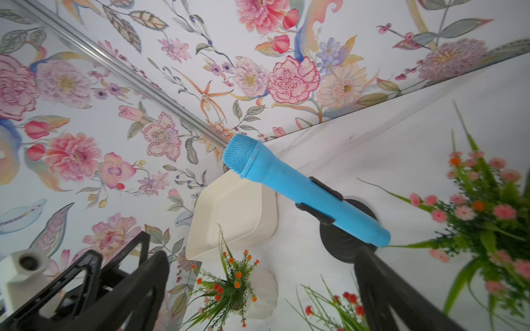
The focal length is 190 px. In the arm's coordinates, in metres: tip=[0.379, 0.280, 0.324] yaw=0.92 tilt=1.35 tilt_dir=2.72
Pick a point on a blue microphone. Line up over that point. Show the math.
Blue microphone: pixel (247, 157)
Where the gripper would land: (421, 325)
Gap right in the image ≈ -0.041 m
Gap up in the image ≈ 0.116 m
Image right, in the arm's axes = (cos(yaw), sin(yaw)) = (cos(0.92), sin(0.92)) = (0.606, 0.796)
Image up, in the arm's axes = (-sin(yaw), cos(yaw)) = (-0.796, 0.606)
Move = gap right × image right + gap up × image up = -0.041 × (0.606, 0.796) + 0.116 × (-0.796, 0.606) = (-0.117, 0.038) m
Target = tip + move = (0.379, 0.280) + (-0.117, 0.038) = (0.262, 0.318) m
Distance to move = √((-0.117)² + 0.038²) = 0.123 m
Lined up before moving (within 0.02 m)? 0.123 ≥ 0.02, so no
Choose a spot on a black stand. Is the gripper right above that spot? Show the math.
Black stand: pixel (343, 245)
Where the gripper would land: (421, 325)
Gap right in the image ≈ -0.065 m
Gap up in the image ≈ 0.110 m
Image right, in the arm's axes = (cos(yaw), sin(yaw)) = (cos(0.92), sin(0.92)) = (0.606, 0.796)
Image up, in the arm's axes = (-sin(yaw), cos(yaw)) = (-0.796, 0.606)
Move = gap right × image right + gap up × image up = -0.065 × (0.606, 0.796) + 0.110 × (-0.796, 0.606) = (-0.127, 0.015) m
Target = tip + move = (0.379, 0.280) + (-0.127, 0.015) = (0.252, 0.295) m
Distance to move = √((-0.127)² + 0.015²) = 0.128 m
Lined up (within 0.02 m)? 0.128 ≥ 0.02, so no
